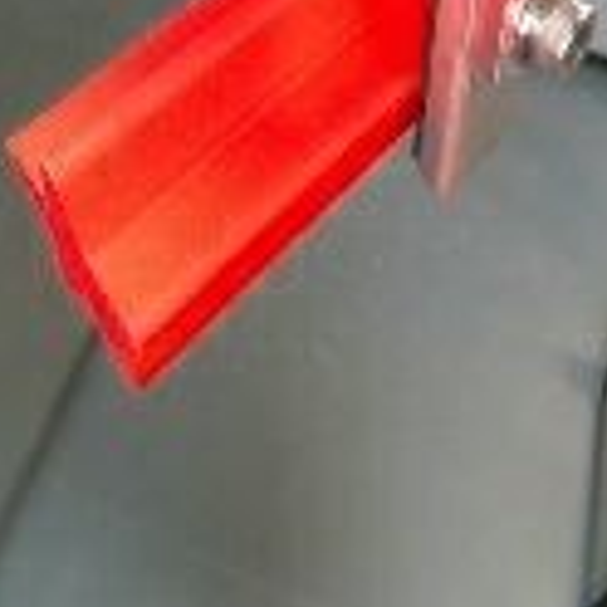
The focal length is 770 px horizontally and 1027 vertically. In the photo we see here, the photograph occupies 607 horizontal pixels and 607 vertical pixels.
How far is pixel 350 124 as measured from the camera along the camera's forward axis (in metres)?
0.125

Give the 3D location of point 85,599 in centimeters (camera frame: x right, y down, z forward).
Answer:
(-7.8, 7.9, 28.2)

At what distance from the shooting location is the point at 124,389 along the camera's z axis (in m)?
0.314

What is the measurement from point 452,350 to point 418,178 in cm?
7.0

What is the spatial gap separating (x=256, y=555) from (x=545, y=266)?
0.164m

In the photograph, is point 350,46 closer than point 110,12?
Yes

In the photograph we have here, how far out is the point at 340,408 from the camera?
0.316 metres

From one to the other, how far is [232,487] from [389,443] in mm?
63

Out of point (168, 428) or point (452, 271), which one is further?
point (452, 271)

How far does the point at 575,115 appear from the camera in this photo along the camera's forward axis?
0.389m

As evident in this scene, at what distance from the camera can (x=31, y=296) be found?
0.298m

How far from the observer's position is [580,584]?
292 mm

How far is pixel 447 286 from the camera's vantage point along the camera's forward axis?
1.123 feet

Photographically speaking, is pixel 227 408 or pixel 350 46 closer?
pixel 350 46

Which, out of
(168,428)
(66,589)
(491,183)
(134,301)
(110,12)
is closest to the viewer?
(134,301)

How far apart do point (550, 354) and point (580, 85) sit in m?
0.129

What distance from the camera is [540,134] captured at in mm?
382

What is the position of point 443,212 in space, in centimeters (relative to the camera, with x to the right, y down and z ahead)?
(6.6, -3.2, 35.8)

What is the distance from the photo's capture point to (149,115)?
4.35 inches

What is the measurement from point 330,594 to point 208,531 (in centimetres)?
4.9

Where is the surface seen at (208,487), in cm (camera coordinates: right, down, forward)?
(-3.6, 5.2, 30.1)

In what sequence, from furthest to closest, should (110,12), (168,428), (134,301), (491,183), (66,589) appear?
(491,183) > (110,12) > (168,428) > (66,589) > (134,301)

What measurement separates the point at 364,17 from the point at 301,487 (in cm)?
19.6
